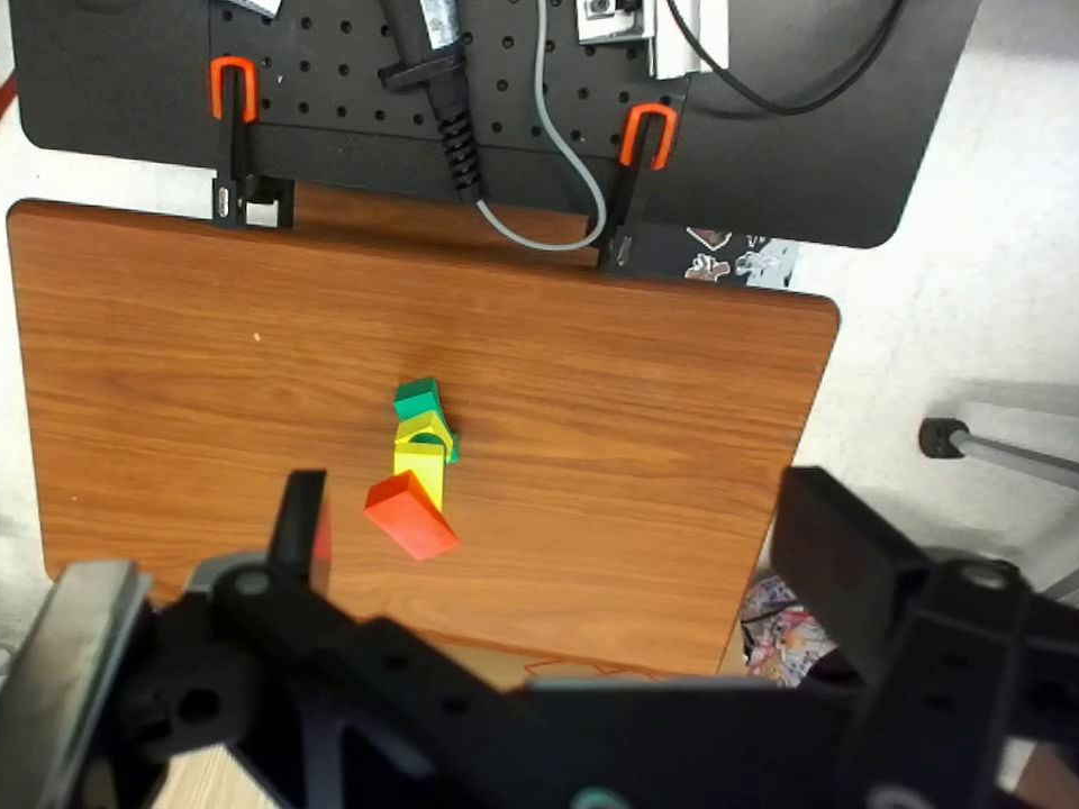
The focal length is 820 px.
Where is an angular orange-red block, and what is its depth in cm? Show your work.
Pixel: (404, 512)
Endpoints: (382, 482), (433, 556)
Size in the image = √((433 − 382)² + (556 − 482)²) = 90 px
Physical size ≈ 5.6 cm
Depth = focal length × physical size ÷ size in the image = 820 × 5.6 ÷ 90 = 51.0 cm
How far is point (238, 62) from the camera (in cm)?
53.0
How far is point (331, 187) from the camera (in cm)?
59.4
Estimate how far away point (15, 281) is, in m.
0.620
